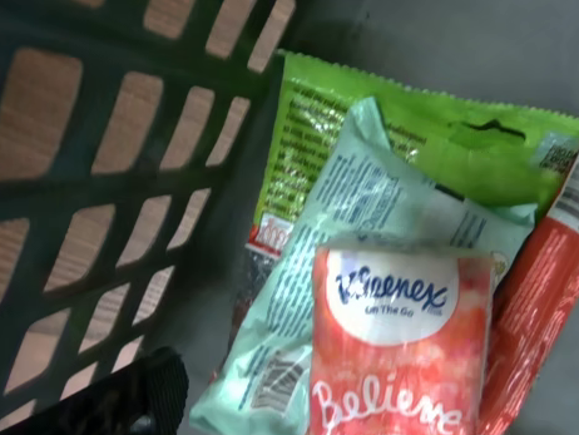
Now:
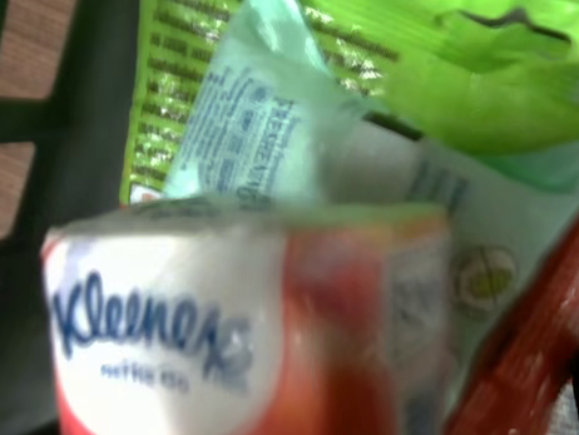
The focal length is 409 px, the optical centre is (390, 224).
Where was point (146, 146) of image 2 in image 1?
[274, 189]
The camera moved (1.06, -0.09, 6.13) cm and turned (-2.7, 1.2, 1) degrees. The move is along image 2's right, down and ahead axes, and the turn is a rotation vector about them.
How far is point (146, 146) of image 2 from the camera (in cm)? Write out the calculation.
In image 1: (274, 189)
Lens distortion: small
Corrected for the turn = (274, 189) rotated by (2.7, -1.2, -1) degrees = (263, 171)
Disparity in x = 263 - 146 = 117 px
Pixels from centre = 263 - 390 = -127 px
Depth = (focal length * move right - pixels from centre * move ahead) / disparity = (409 * 1.06 - (-127) * 6.13) / 117 = (433.54 - (-778.51)) / 117 = 1212.05 / 117 = 10.4 cm
